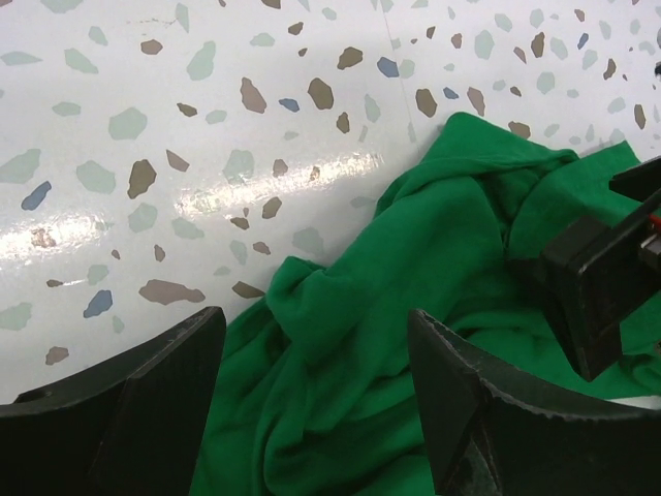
Operator: Side offset from my fingertips to the green cloth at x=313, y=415?
Robot: left 3 mm
Operator: Camera-to-green cloth range?
Robot: approx. 192 mm
